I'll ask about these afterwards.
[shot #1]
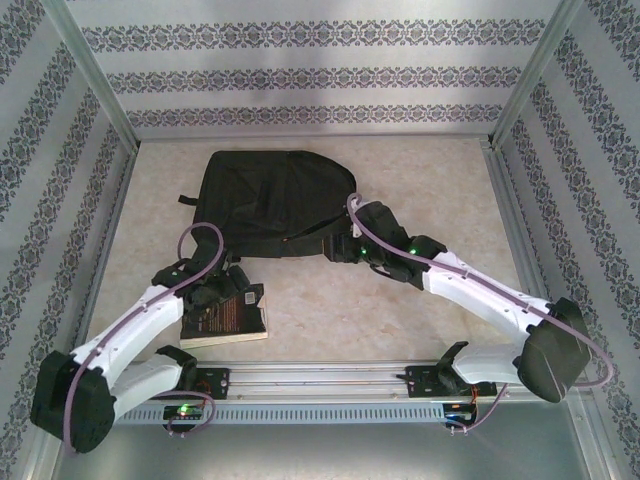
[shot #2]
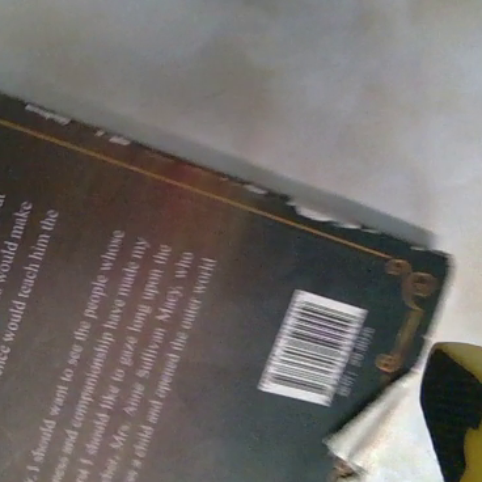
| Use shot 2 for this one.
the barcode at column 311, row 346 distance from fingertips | 0.07 m. |
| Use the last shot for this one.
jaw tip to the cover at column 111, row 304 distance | 0.04 m. |
